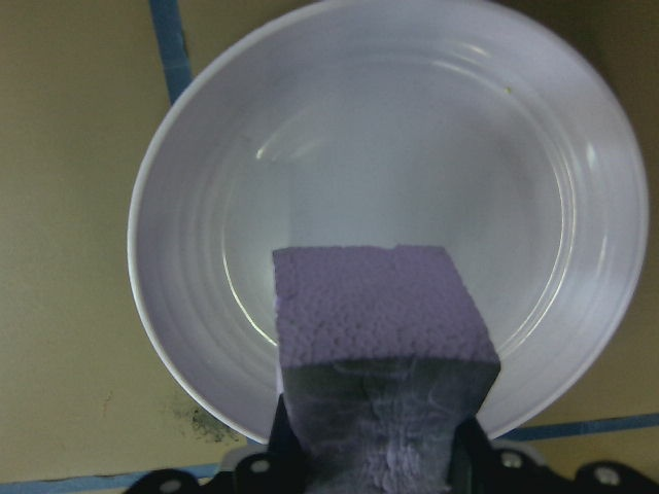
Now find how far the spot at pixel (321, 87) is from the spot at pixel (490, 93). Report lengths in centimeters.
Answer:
Roughly 6.3 cm.
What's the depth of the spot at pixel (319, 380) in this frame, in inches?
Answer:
4.5 in or so.
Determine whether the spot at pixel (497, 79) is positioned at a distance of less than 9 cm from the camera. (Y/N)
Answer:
N
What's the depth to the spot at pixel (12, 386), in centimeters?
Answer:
Close to 22.9 cm.
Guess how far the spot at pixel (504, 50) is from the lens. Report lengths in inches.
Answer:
Approximately 6.5 in.
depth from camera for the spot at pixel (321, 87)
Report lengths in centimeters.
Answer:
17.6 cm from the camera.
